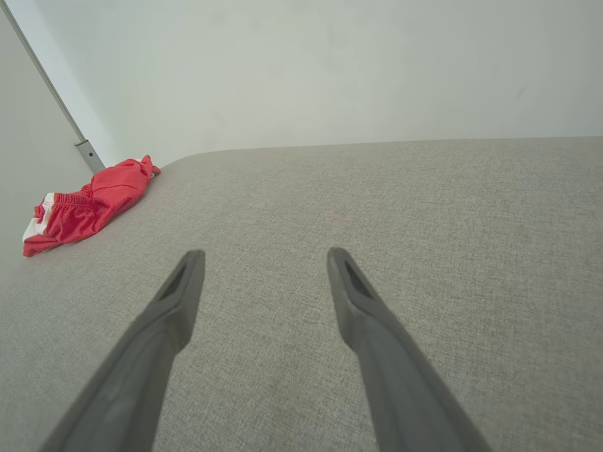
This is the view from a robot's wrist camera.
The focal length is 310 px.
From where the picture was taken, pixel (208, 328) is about 20 cm away.
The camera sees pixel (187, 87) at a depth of 73 cm.
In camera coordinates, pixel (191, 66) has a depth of 70 cm.
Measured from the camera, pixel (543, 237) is 19 cm away.
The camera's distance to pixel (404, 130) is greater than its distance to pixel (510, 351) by 41 cm.
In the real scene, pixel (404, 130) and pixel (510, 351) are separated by 47 cm, point to point.
